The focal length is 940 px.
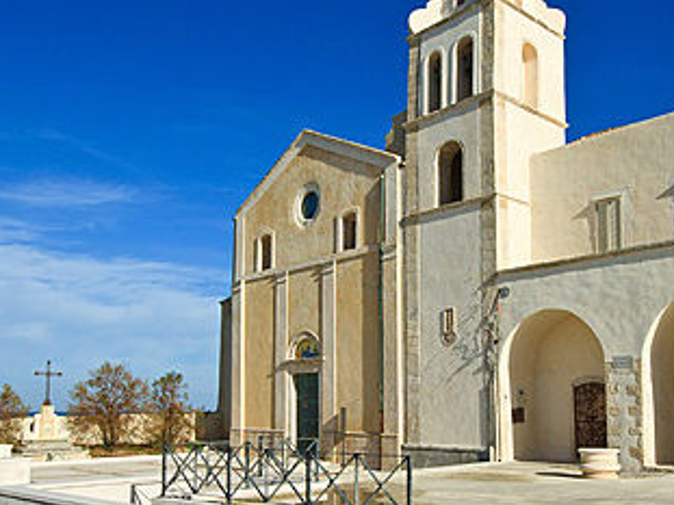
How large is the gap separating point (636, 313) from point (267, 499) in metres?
8.63

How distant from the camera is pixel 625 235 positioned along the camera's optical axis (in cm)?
2016

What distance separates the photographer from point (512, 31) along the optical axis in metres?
22.7

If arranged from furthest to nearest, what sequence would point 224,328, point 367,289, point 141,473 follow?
point 224,328
point 367,289
point 141,473

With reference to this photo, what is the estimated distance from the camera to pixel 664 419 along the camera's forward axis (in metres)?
18.2

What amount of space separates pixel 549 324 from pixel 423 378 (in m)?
3.50

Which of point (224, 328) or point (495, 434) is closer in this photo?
point (495, 434)

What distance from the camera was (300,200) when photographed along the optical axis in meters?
27.8

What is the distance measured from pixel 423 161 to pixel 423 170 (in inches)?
8.7

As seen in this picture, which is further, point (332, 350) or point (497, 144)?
point (332, 350)

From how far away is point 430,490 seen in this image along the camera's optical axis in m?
14.8

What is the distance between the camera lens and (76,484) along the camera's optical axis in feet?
51.9

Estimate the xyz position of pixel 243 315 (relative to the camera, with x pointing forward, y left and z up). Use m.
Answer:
(29.53, 2.91, -1.97)

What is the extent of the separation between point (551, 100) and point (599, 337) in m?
7.47

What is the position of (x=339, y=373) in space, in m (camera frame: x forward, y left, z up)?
(25.25, -0.07, -3.26)

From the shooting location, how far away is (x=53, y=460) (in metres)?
25.7

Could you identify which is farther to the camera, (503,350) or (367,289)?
(367,289)

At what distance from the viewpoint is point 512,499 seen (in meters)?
13.6

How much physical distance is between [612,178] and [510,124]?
2.84 metres

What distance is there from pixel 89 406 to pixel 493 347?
16.7m

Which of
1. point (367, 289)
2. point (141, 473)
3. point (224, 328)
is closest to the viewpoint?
point (141, 473)

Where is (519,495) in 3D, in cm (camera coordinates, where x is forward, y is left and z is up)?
(1415, -276, -367)

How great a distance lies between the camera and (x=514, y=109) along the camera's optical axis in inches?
878
